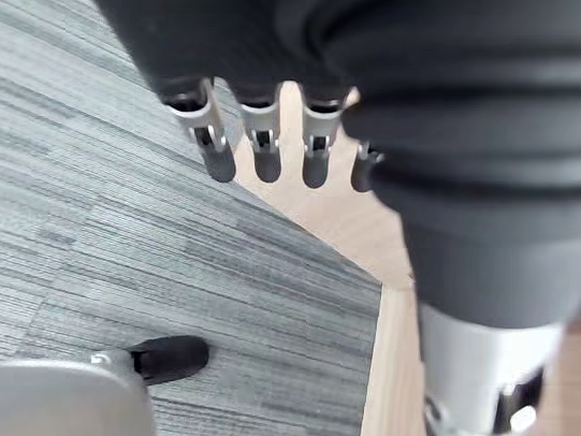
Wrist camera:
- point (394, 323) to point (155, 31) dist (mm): 670
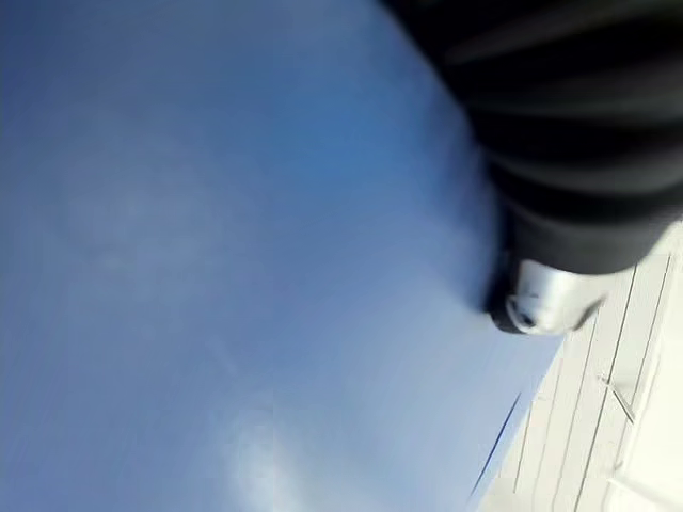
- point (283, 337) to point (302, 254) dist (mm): 12
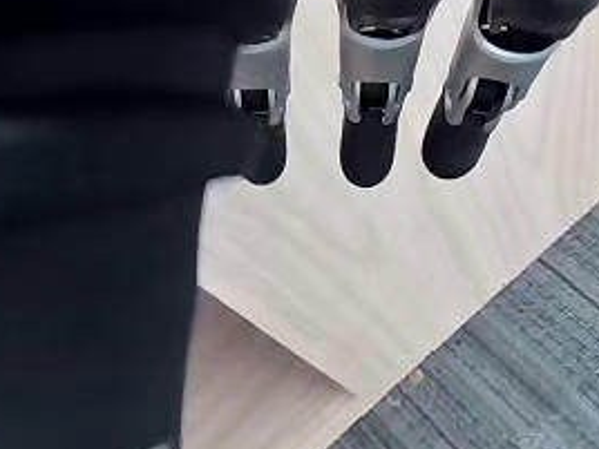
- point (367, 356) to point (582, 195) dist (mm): 239
